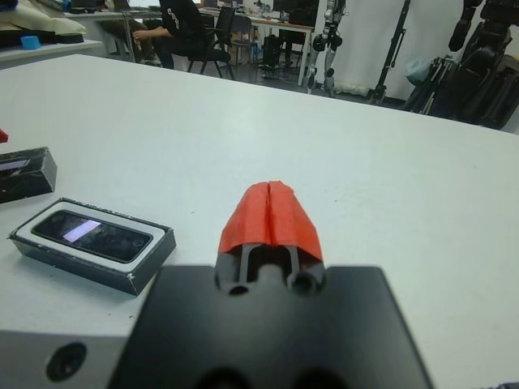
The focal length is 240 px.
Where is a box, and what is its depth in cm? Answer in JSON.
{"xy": [128, 277], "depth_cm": 15.1}
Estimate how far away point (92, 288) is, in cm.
16.3
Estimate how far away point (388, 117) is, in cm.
50.2
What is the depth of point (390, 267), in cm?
19.9
